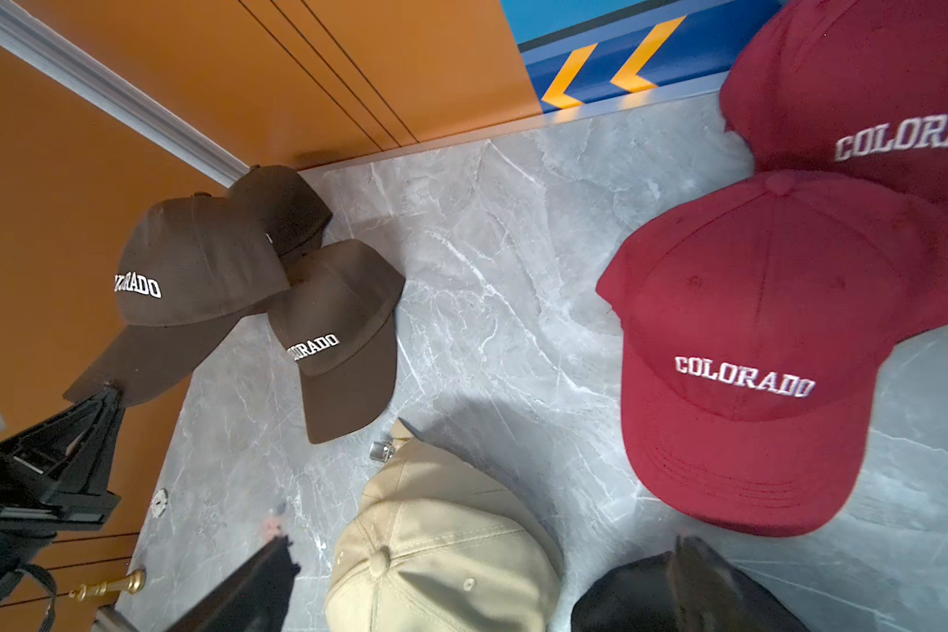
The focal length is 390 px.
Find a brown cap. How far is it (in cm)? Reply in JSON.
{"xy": [330, 318], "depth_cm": 44.2}
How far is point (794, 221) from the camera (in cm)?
22.9
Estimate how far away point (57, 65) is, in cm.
54.8
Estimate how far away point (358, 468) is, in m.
0.46
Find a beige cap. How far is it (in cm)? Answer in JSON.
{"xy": [442, 597], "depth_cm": 26.5}
